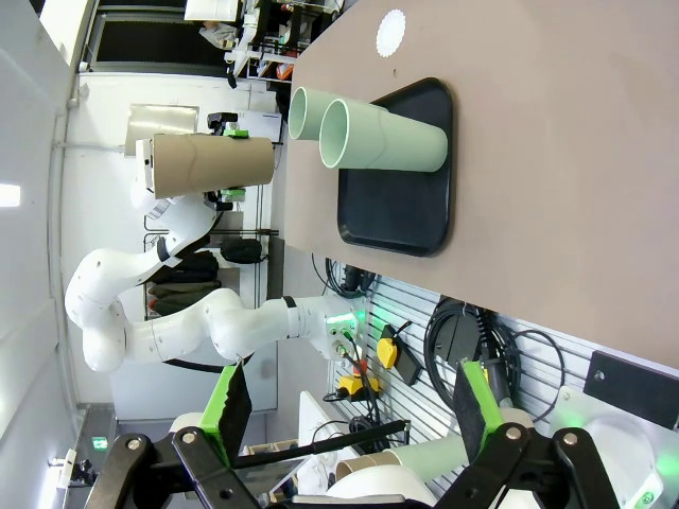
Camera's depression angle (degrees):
26
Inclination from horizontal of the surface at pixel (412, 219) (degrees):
2
